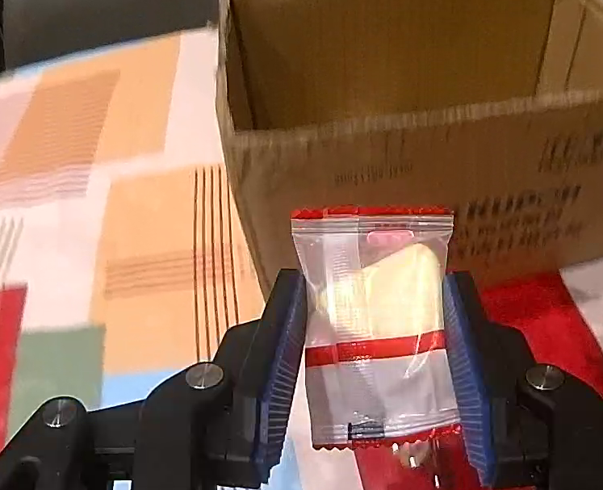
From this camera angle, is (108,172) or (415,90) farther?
(108,172)

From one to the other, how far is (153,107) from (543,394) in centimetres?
46.5

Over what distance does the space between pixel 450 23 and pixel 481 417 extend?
0.962 ft

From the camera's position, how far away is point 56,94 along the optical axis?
0.51m

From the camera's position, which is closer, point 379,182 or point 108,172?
point 379,182

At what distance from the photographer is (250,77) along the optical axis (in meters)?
0.32

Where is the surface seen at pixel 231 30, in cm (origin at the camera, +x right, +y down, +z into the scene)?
(-4.3, -11.9, 26.1)

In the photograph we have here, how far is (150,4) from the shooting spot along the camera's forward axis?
59.0 cm

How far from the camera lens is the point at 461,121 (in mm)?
181

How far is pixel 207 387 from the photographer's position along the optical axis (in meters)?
0.08

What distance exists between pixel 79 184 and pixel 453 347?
385 millimetres

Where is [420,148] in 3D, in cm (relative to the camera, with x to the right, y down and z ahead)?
(4.7, -3.8, 19.0)

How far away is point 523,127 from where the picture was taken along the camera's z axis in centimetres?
18.7

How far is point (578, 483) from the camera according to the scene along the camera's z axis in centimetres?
5.4

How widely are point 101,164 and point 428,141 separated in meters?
0.33

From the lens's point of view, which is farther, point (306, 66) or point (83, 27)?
point (83, 27)

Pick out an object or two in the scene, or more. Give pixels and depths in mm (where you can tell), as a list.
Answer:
- clear snack packet (376,329)
- open cardboard box (445,127): 183 mm

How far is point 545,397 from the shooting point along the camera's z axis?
70mm
